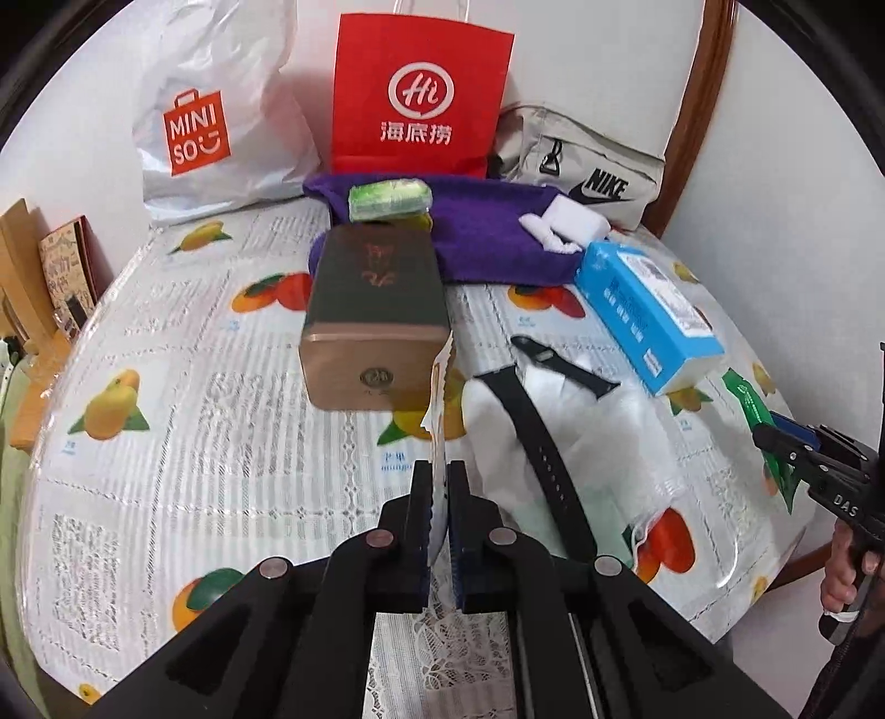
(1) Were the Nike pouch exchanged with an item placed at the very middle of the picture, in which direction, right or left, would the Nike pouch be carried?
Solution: left
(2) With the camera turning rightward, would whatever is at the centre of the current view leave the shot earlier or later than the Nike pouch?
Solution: earlier
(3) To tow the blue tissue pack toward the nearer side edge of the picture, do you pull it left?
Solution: no
